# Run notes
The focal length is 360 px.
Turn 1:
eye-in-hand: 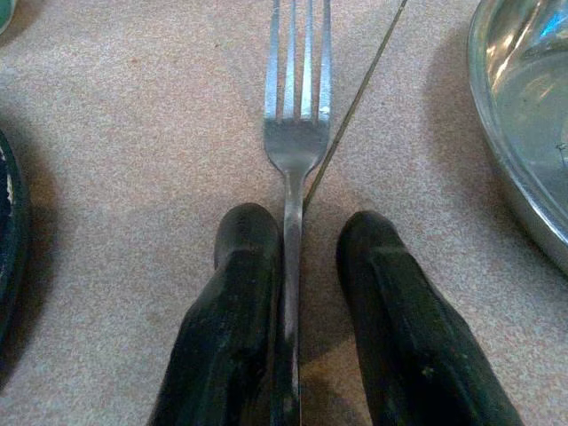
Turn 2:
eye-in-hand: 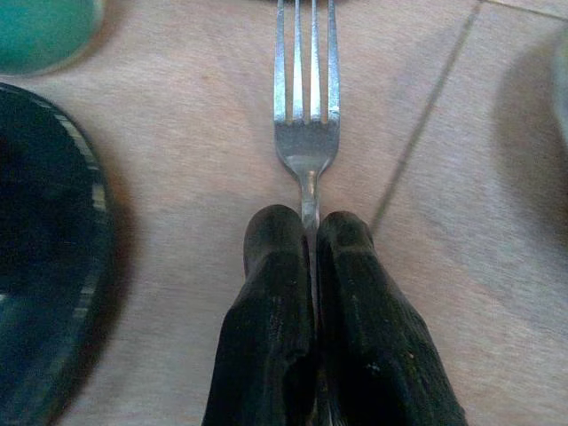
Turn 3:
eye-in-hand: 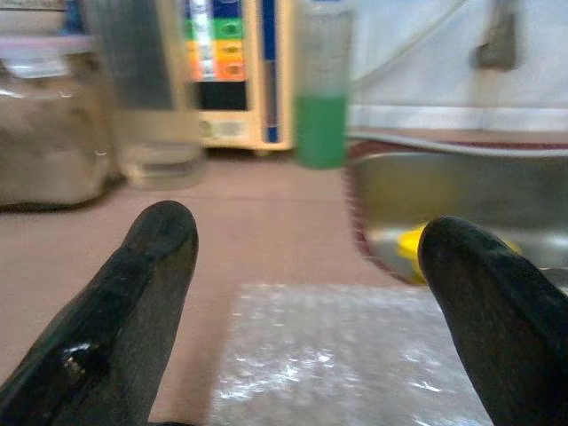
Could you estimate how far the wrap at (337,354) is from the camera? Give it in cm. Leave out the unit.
17.0
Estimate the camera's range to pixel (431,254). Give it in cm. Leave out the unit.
9.8
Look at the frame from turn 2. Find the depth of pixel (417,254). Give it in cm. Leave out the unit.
10.9
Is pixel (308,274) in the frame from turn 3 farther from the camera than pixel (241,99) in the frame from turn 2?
yep
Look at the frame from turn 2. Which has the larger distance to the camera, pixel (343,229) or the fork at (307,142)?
fork at (307,142)
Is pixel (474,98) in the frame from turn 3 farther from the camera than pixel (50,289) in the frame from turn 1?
yep
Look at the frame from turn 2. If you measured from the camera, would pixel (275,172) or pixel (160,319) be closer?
pixel (160,319)
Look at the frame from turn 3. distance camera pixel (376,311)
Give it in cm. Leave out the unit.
19.4
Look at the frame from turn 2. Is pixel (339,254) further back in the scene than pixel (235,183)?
nope
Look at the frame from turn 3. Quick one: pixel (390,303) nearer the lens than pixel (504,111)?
yep
